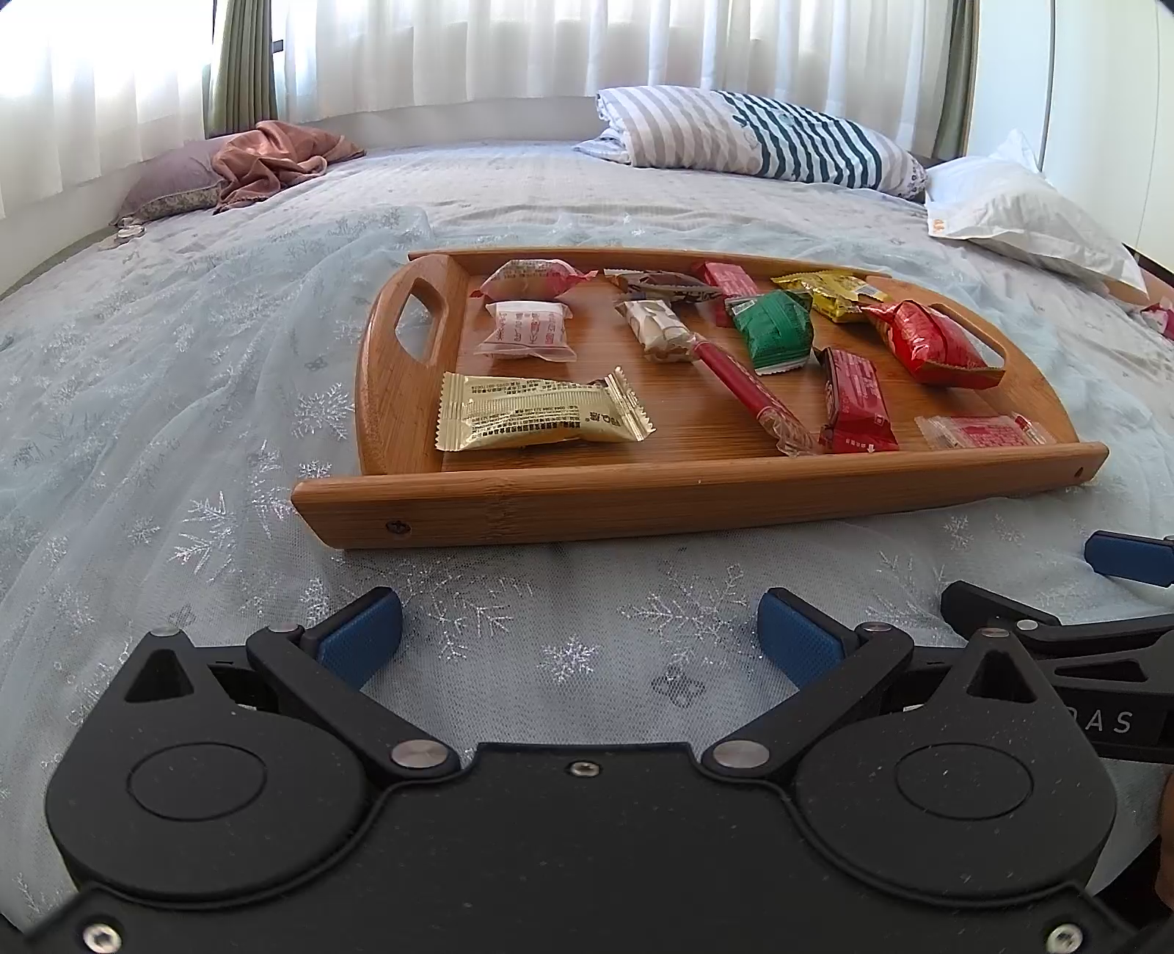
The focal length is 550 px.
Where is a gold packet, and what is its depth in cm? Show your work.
Pixel: (483, 412)
Edge pixels: (439, 412), (642, 405)
Size in pixels = √((642 − 439)² + (412 − 405)²) = 203 px
Actual size ≈ 7.6 cm
Distance from the camera = focal length × actual size ÷ size in pixels = 550 × 7.6 ÷ 203 = 20.6 cm
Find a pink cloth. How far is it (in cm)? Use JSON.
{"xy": [242, 160], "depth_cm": 82.1}
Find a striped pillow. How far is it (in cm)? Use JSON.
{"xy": [662, 127], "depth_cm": 102.3}
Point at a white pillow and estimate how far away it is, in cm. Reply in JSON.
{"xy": [996, 203], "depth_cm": 72.9}
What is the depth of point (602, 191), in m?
0.732
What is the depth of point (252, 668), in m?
0.079
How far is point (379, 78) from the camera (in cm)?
126.7
